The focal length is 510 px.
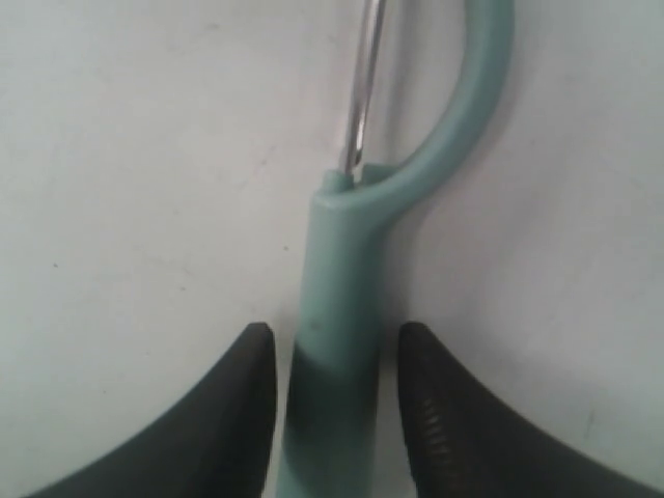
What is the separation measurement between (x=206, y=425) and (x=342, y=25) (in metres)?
0.080

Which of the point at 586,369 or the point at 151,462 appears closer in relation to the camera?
the point at 151,462

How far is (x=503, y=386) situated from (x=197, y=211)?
8.7 cm

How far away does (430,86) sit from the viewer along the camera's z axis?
10.8 cm

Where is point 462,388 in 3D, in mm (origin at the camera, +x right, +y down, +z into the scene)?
(22, 27, 86)

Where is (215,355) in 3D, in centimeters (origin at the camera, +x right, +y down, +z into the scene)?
(-3.0, 3.3, 13.2)

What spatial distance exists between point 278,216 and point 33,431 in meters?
0.095

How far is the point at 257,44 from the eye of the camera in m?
0.108

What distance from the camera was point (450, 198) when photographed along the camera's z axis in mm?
116

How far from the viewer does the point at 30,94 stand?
11.3cm

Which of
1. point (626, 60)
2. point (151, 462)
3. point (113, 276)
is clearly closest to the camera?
point (151, 462)

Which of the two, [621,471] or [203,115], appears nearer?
[203,115]

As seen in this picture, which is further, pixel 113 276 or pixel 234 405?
pixel 113 276

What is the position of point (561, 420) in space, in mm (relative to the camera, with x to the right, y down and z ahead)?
(59, 49, 132)

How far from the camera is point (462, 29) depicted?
0.105 m

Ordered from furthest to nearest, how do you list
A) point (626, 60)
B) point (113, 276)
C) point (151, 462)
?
point (113, 276) → point (626, 60) → point (151, 462)

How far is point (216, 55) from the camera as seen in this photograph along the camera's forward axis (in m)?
0.109

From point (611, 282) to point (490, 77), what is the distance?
5.7 cm

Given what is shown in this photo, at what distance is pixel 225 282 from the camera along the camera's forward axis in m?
0.126

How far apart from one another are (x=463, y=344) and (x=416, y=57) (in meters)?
0.069

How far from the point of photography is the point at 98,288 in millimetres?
128

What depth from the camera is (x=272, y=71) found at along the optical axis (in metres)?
0.109
